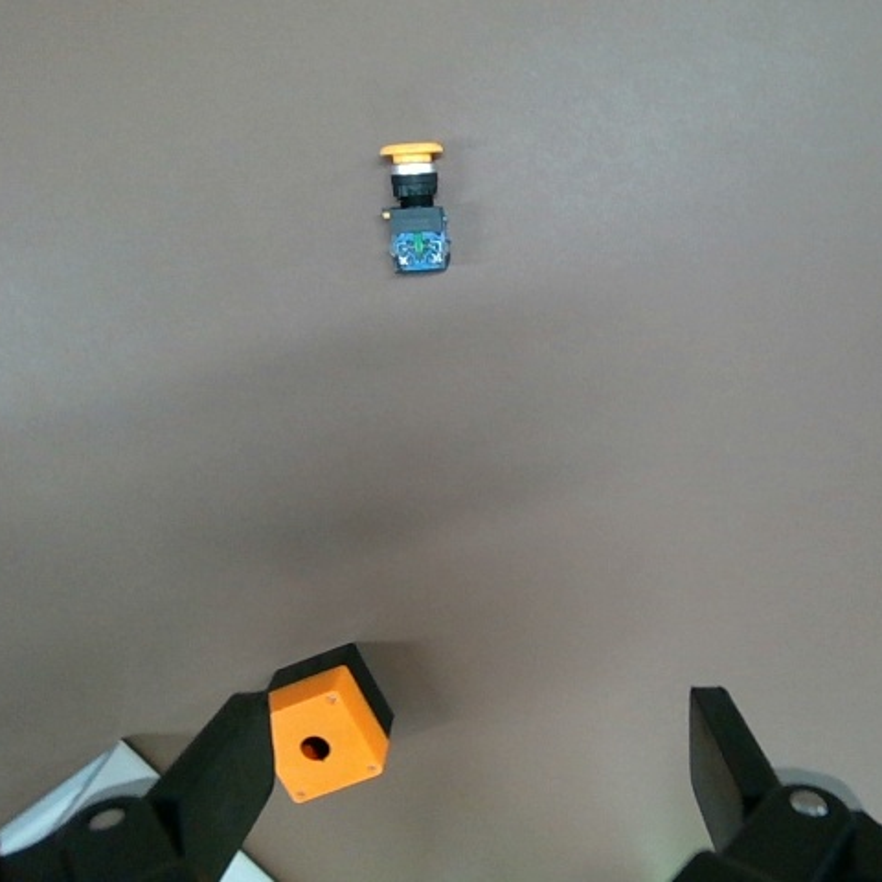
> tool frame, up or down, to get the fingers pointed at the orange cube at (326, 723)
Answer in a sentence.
It's down.
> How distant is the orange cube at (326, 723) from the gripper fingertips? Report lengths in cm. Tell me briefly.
Around 39.0 cm, I'd say.
